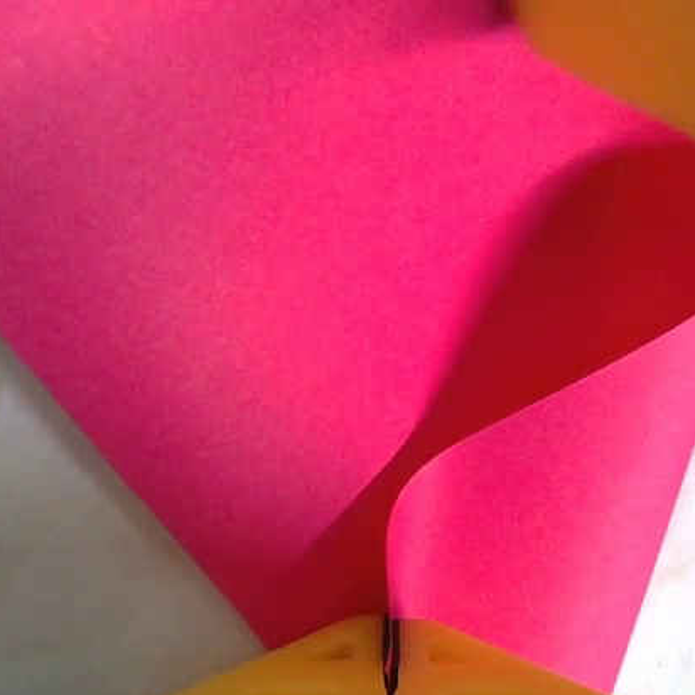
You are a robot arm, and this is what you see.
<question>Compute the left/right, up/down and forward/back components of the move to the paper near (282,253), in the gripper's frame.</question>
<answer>left 1.3 cm / up 5.5 cm / forward 0.7 cm</answer>
